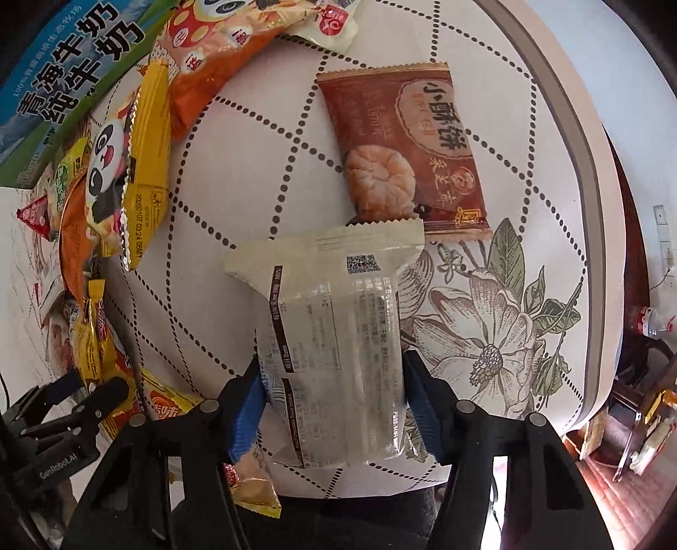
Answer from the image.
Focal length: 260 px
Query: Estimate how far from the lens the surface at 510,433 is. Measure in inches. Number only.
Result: 2
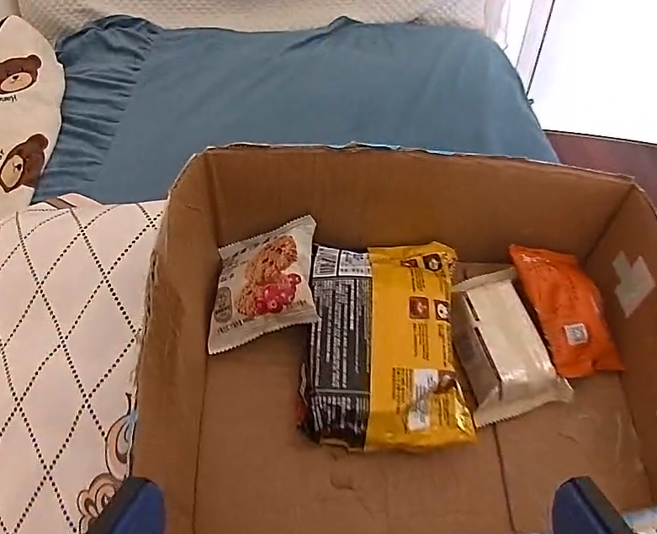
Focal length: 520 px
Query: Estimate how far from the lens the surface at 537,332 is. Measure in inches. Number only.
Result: 13
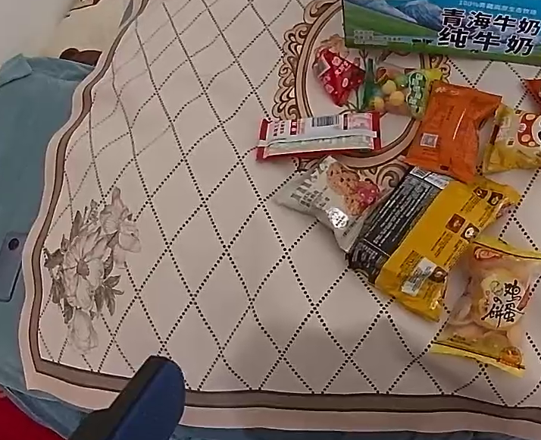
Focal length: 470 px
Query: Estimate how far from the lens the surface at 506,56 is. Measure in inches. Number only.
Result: 18
